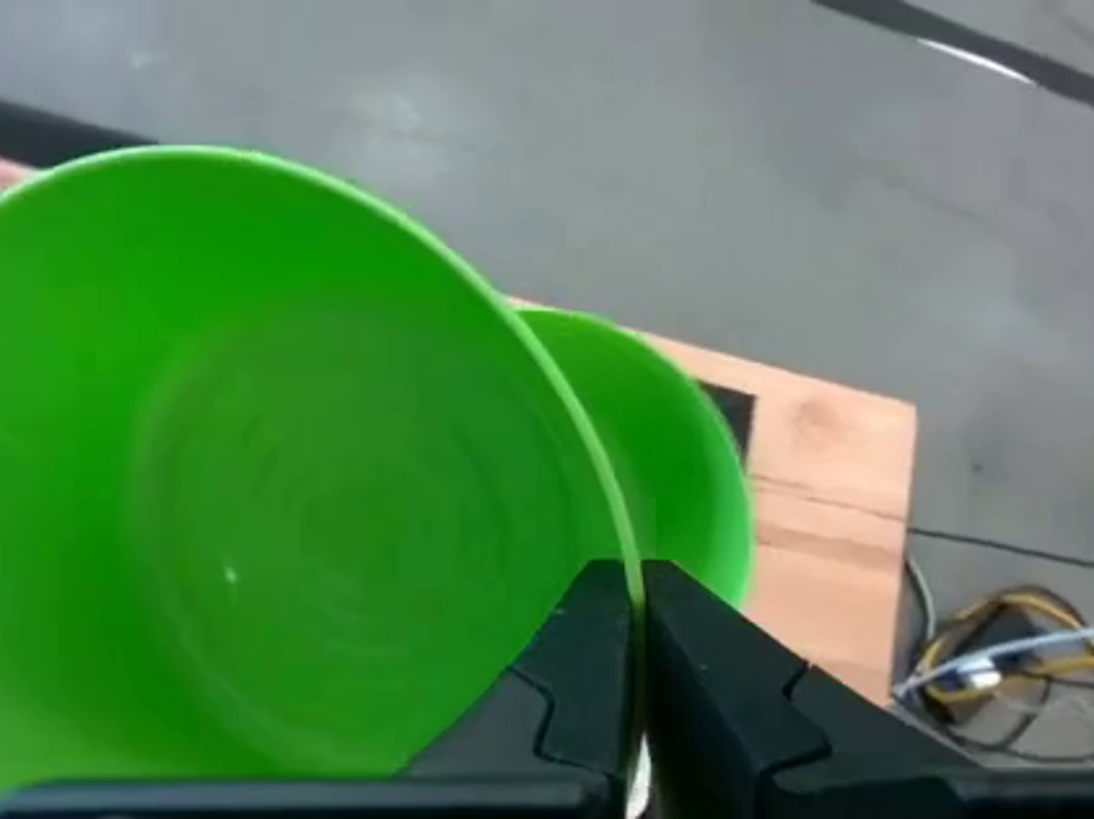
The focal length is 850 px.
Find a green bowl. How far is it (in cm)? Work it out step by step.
Location: (672, 454)
Opposite edges: (599, 319), (740, 602)
Apparent span = sqrt((740 - 599)^2 + (602 - 319)^2) = 316 px
Actual span ≈ 9.0 cm
Depth = focal length * actual span / apparent span = 850 * 9.0 / 316 = 24.2 cm
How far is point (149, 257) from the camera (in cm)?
12.9
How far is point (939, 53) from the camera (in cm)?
163.6
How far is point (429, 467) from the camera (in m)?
0.14
